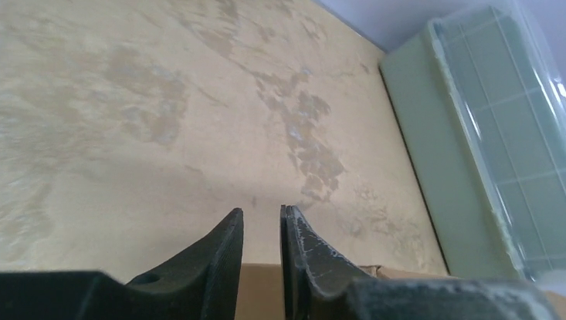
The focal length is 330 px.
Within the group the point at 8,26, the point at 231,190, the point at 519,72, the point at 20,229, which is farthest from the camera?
the point at 519,72

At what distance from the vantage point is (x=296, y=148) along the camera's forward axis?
0.393 metres

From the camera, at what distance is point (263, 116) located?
37.3cm

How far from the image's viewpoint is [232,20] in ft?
1.248

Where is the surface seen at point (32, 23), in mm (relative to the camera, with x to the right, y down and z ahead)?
(-185, -101, 242)

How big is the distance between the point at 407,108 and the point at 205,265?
1.745ft

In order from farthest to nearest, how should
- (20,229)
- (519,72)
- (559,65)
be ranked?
(559,65)
(519,72)
(20,229)

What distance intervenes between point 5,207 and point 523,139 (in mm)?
558

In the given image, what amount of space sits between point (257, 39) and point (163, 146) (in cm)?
19.2

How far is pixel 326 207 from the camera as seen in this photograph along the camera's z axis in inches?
15.71

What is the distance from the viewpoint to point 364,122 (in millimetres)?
510

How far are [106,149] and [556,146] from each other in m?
0.520

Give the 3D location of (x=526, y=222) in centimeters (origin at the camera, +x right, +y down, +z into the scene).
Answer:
(33.8, 8.7, 45.6)

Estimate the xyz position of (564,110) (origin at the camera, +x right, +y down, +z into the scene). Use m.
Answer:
(0.376, -0.066, 0.437)

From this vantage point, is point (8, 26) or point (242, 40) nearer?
point (8, 26)

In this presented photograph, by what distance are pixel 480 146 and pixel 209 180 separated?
1.305ft

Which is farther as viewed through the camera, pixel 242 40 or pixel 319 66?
pixel 319 66

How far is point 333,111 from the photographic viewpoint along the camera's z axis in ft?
1.516

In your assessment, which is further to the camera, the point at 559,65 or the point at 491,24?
the point at 559,65

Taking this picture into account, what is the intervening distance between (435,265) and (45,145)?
0.543 m

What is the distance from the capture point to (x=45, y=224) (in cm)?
21.5

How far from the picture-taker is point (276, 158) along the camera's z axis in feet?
1.202

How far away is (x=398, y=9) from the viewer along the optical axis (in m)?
0.578
